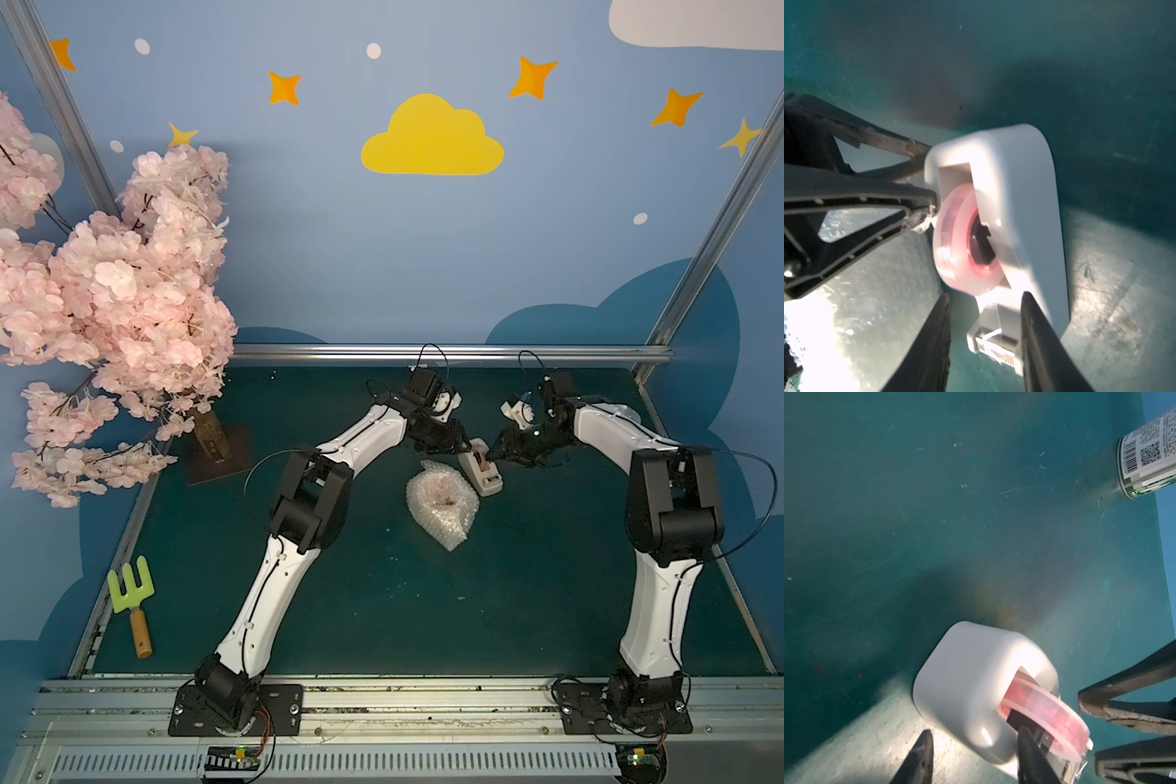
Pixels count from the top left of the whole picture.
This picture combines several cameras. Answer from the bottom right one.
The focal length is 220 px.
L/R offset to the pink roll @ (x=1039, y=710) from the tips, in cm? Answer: Right: 2.7 centimetres.
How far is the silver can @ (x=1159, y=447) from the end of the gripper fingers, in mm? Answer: About 304 millimetres.
